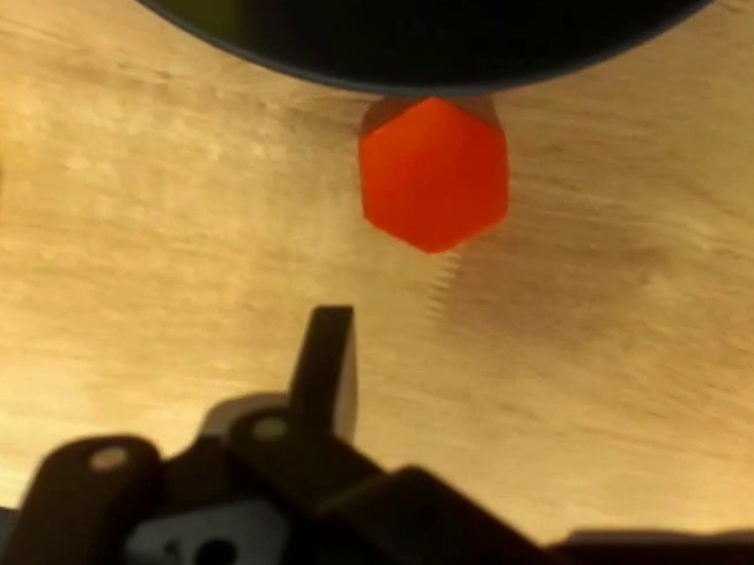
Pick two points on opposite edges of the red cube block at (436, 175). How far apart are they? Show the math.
True size ≈ 3.7 cm
Edge pixels: (360, 176), (509, 175)
Size in the image = √((509 - 360)² + (176 - 175)²) = 149 px
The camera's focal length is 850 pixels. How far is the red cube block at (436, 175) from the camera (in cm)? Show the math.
Distance = focal length · true size / size in the image = 850 · 3.7 / 149 = 21.1 cm
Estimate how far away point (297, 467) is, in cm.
10.3
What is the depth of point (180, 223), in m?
0.24
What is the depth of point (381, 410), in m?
0.27
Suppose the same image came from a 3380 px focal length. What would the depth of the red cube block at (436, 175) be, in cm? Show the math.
Distance = focal length · true size / size in the image = 3380 · 3.7 / 149 = 83.9 cm
